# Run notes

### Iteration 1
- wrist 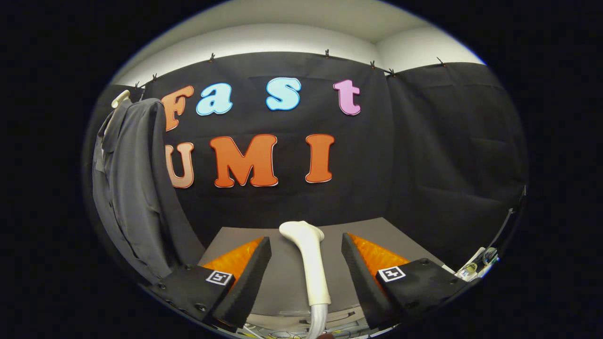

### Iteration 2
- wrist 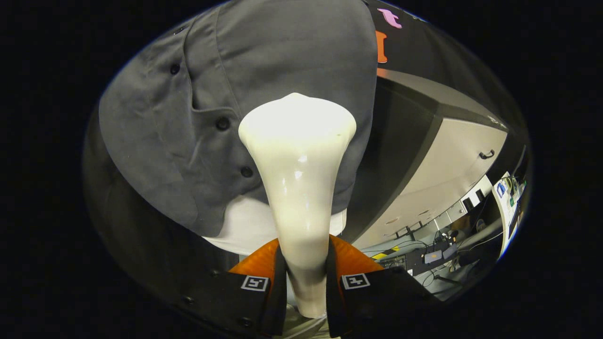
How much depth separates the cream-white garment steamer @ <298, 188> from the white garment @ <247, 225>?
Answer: Around 0.150 m.
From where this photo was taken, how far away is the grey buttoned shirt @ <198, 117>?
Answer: Around 0.131 m.
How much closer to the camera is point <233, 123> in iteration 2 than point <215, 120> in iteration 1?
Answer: 0.528 m.
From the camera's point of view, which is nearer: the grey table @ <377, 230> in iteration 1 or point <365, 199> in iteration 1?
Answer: The grey table @ <377, 230> in iteration 1.
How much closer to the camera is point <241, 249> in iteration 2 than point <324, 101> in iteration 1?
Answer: 0.492 m.
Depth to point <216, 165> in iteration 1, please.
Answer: Around 0.723 m.
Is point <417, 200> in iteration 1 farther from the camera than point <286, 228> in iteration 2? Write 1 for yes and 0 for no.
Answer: 1
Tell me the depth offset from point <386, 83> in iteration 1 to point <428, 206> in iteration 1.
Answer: Around -0.180 m.
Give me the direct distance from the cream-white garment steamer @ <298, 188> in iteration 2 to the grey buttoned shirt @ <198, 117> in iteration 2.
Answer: Around 0.142 m.
